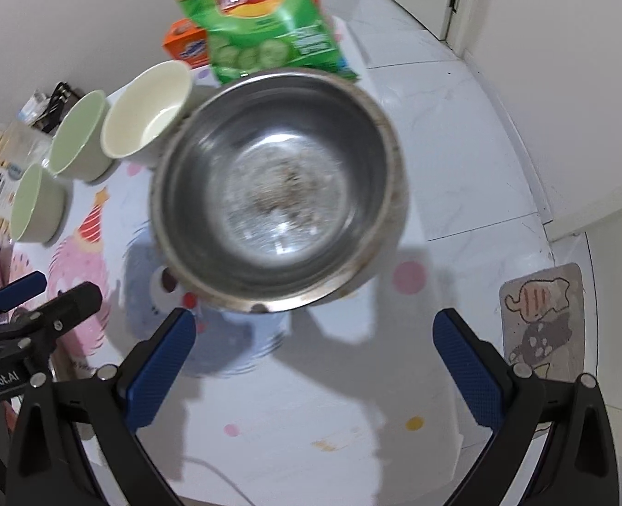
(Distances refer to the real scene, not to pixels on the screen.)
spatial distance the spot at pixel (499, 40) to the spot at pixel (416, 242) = 111.9 cm
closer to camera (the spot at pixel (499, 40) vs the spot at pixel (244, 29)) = the spot at pixel (244, 29)
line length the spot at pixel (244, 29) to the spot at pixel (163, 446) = 40.0 cm
